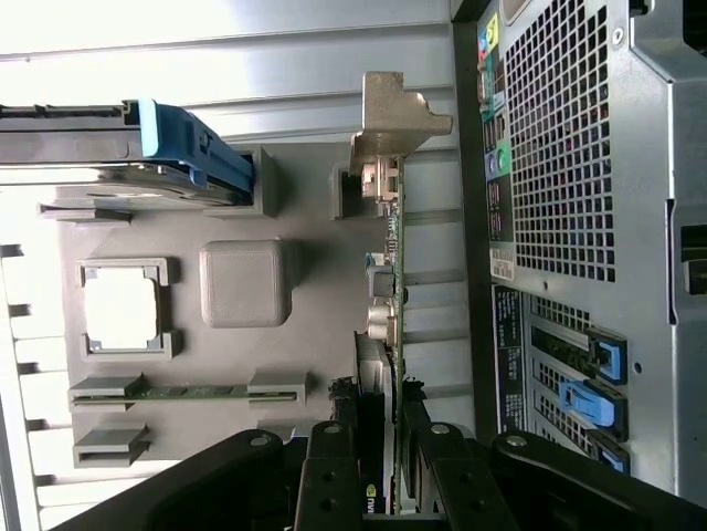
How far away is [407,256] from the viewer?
289 millimetres

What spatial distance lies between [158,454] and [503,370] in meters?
0.236

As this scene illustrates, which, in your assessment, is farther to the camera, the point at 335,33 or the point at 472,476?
the point at 335,33

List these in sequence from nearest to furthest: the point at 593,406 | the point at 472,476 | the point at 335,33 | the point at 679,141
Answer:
the point at 472,476, the point at 679,141, the point at 593,406, the point at 335,33

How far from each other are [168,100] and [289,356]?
0.606 ft

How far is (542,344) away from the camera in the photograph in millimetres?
252

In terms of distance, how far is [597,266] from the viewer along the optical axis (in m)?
0.158

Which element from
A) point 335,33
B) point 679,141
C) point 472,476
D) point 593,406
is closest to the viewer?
point 472,476

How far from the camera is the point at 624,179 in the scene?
13.8 centimetres

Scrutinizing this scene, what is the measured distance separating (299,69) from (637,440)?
263 mm

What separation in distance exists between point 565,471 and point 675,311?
6.7cm

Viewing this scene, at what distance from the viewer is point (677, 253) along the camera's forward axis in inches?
4.80

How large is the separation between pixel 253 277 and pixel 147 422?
20.5 cm

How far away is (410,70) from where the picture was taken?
278 millimetres

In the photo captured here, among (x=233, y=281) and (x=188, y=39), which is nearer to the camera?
(x=233, y=281)

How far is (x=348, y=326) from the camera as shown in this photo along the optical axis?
0.287 metres

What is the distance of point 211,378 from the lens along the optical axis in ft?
0.943

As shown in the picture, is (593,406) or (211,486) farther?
(593,406)

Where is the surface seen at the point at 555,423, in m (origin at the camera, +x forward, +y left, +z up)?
(0.244, -0.115, -0.086)

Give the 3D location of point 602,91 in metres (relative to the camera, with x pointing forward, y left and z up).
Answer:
(0.146, -0.085, 0.061)

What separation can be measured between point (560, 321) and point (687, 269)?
0.375 ft

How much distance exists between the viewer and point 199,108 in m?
0.280

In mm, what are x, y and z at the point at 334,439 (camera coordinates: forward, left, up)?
(100, 4, -39)
